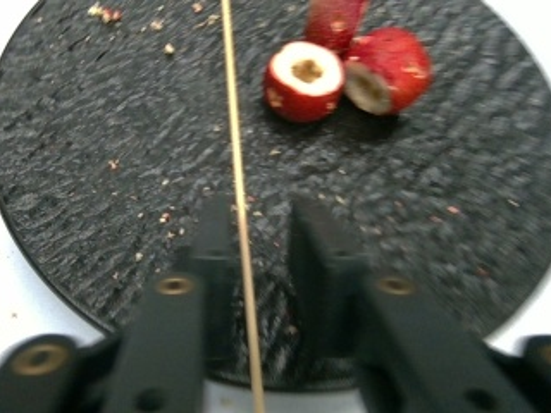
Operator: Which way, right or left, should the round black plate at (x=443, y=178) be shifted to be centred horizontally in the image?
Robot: left
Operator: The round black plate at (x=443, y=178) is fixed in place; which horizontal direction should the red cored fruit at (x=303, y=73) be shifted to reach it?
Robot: right
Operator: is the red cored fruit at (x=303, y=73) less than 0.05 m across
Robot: yes
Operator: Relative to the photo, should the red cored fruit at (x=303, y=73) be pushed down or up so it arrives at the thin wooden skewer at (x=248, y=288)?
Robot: down
